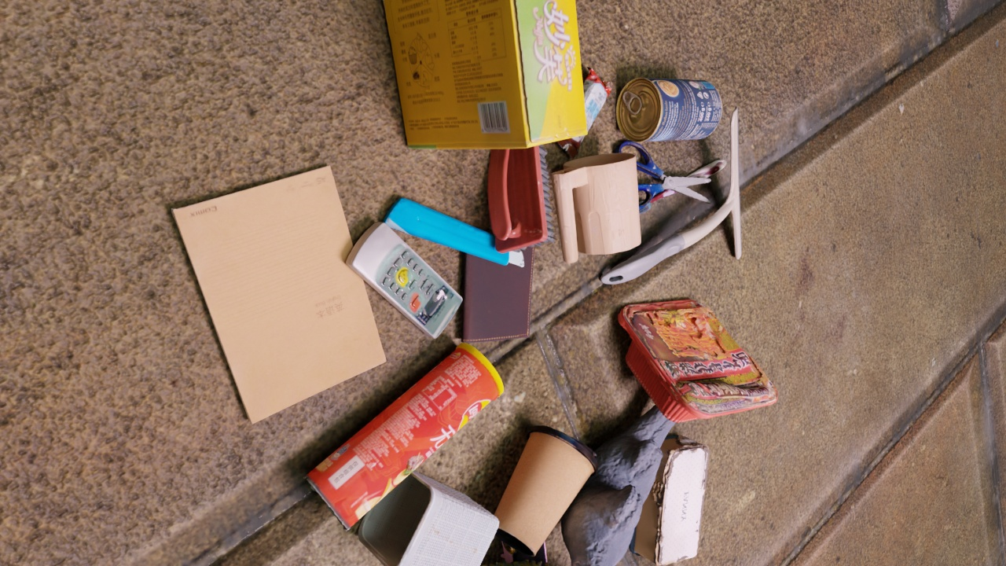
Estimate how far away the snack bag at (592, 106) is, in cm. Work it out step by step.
Edges: (599, 76), (568, 157)
Real span ≈ 10.2 cm
Span in pixels = √((599 - 568)² + (157 - 76)²) = 87 px
Focal length ≈ 720 px
Distance = focal length · real span / span in pixels = 720 · 10.2 / 87 = 84.4 cm
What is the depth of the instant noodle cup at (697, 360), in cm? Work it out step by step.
Edges: (619, 312), (776, 401)
Real span ≈ 23.2 cm
Span in pixels = √((776 - 619)² + (401 - 312)²) = 180 px
Distance = focal length · real span / span in pixels = 720 · 23.2 / 180 = 92.8 cm
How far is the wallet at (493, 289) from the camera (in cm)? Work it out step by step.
Edges: (477, 257), (477, 342)
Real span ≈ 9.7 cm
Span in pixels = 342 - 257 = 85 px
Distance = focal length · real span / span in pixels = 720 · 9.7 / 85 = 82.2 cm
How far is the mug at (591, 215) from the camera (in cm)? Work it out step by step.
Edges: (596, 155), (596, 254)
Real span ≈ 11.5 cm
Span in pixels = 254 - 155 = 99 px
Distance = focal length · real span / span in pixels = 720 · 11.5 / 99 = 83.6 cm
